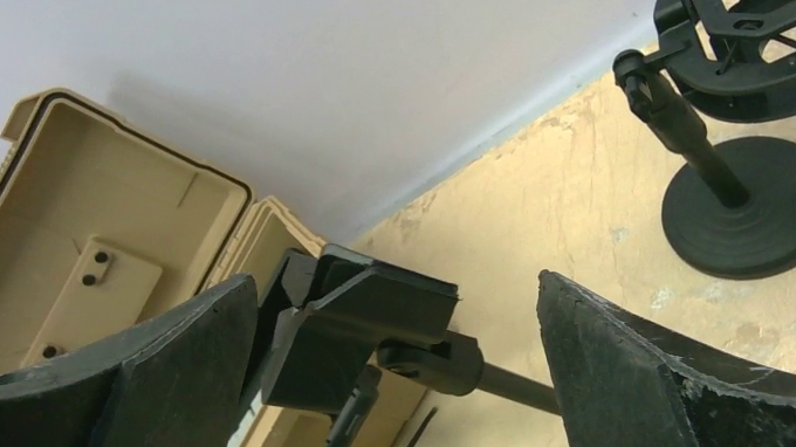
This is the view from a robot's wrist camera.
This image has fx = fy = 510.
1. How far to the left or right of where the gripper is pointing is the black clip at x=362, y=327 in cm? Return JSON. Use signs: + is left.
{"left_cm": 0.9}
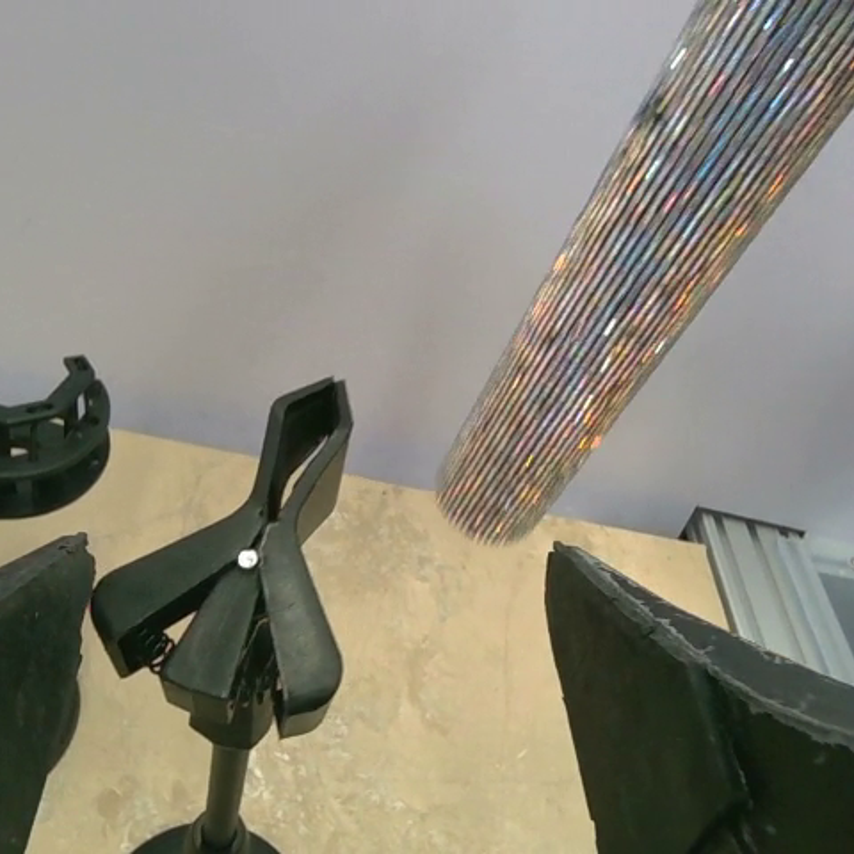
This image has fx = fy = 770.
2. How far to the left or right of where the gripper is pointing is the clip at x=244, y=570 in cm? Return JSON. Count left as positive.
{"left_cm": 1.6}
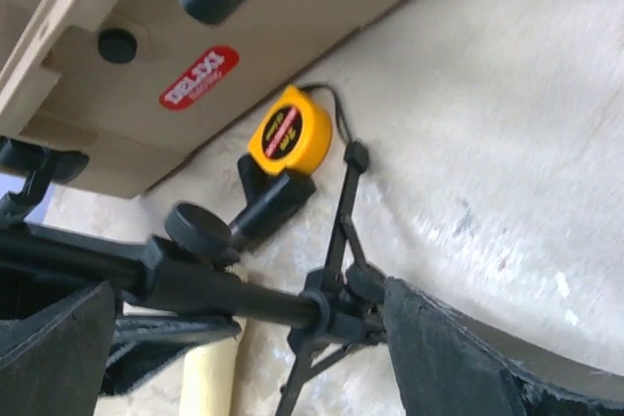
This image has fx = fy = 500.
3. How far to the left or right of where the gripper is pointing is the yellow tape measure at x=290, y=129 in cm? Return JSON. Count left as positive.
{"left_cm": -2.9}
